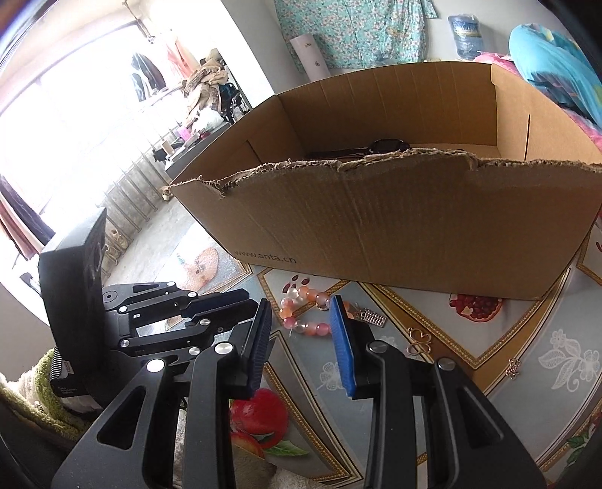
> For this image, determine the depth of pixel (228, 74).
1677 millimeters
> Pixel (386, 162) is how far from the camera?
81 millimeters
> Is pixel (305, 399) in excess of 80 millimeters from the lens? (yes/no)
Yes
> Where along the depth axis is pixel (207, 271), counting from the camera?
269 millimeters
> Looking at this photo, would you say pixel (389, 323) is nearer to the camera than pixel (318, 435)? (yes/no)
No
